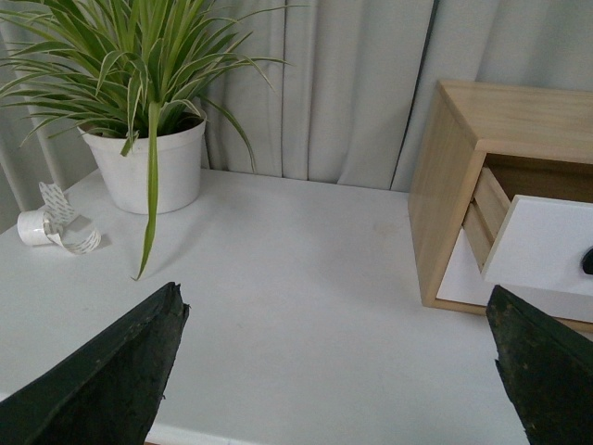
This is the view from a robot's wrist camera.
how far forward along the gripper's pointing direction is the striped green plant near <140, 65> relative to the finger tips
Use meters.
about 0.32 m
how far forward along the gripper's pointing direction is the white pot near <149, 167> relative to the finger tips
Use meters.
about 0.33 m
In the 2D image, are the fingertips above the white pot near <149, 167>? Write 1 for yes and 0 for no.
0
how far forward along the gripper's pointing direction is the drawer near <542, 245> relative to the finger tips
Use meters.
about 0.15 m
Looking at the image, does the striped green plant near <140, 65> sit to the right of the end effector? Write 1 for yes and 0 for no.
0
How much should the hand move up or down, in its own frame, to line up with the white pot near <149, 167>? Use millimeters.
86 mm down
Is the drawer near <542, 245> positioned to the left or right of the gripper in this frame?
right
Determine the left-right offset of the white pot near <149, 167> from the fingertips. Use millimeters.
180 mm to the left
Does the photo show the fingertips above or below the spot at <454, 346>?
above
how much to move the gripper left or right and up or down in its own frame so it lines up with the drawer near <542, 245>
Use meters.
0.18 m to the right / 0.08 m down
